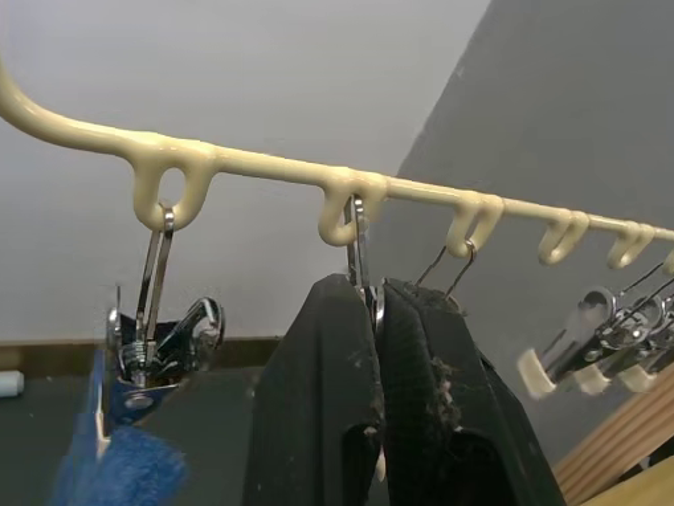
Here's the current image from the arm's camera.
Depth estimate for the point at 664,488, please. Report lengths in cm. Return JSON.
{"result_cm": 43.8}
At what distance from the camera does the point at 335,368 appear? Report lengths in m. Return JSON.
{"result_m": 0.068}
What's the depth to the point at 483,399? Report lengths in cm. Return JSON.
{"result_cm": 6.6}
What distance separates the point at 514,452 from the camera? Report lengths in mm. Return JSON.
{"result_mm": 61}
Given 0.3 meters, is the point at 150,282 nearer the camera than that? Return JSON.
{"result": true}
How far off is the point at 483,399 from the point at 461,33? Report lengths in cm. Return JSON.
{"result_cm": 97.4}
